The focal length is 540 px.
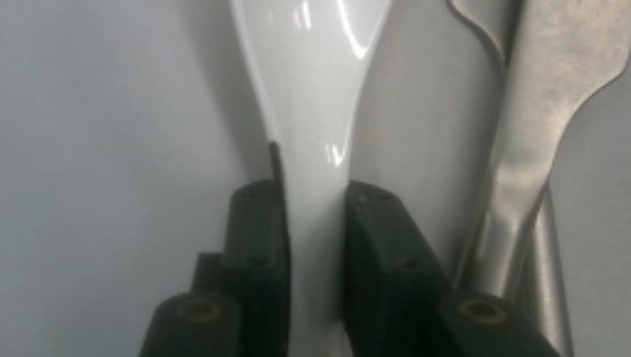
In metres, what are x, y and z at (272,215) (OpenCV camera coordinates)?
(-0.007, 0.006, 0.085)

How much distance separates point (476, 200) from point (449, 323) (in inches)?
2.14

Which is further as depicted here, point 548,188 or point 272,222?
point 548,188

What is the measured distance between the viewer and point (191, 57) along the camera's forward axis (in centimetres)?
11.3

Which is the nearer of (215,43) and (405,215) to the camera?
(405,215)

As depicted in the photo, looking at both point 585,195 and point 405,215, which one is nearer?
point 405,215

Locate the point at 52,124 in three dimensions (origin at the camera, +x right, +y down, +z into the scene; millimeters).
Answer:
(-56, -12, 110)

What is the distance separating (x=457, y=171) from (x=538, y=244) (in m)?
0.02

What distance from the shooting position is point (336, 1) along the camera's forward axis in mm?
94

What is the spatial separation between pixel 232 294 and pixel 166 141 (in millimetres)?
51

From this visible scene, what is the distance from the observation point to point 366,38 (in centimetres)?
9.5

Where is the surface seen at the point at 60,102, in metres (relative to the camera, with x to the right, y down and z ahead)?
(-0.055, -0.016, 0.110)

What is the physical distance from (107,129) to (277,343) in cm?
6.4

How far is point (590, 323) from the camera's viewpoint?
11.9 centimetres

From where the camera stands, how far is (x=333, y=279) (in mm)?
91

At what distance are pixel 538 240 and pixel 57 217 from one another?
0.326 feet

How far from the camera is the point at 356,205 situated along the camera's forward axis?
0.09 meters

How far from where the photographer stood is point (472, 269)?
0.11 m

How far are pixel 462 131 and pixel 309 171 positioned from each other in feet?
0.14

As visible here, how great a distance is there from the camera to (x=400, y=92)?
117 mm

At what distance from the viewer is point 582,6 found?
0.359ft
